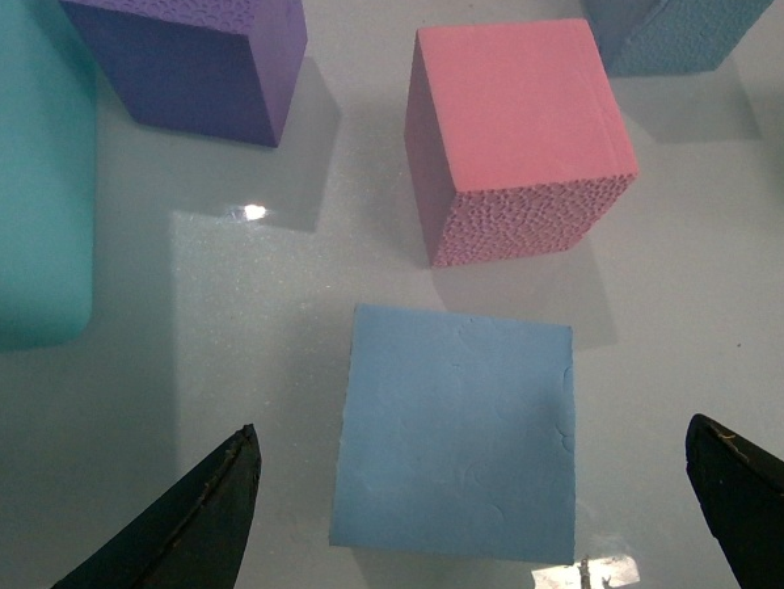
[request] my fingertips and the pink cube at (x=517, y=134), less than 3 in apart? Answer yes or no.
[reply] No.
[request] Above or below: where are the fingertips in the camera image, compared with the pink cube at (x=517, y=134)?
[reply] Below.
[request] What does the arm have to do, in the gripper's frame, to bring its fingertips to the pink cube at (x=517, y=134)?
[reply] Right 0.9 in, up 1.5 in, forward 3.3 in.
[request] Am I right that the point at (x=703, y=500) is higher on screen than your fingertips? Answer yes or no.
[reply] No.
